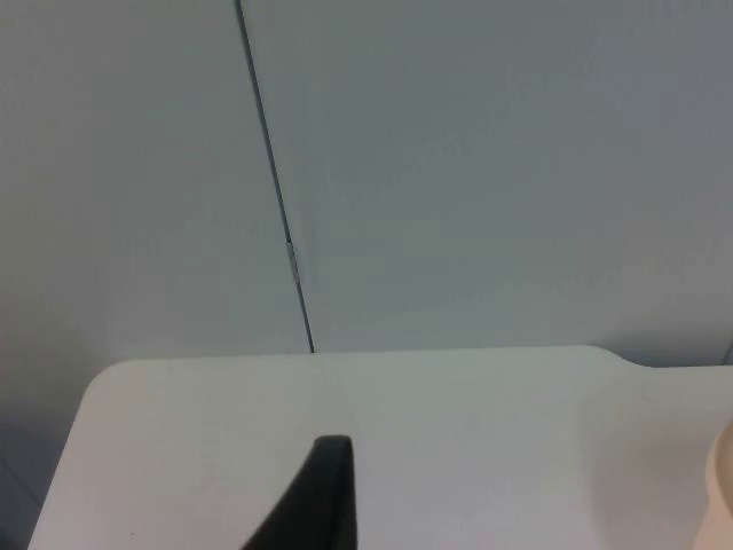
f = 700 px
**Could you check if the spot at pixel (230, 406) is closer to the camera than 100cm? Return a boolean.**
true

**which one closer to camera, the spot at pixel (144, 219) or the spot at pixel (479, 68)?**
spot at pixel (479, 68)

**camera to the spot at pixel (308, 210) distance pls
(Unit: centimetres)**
54.7

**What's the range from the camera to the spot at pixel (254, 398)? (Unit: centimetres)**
64.1

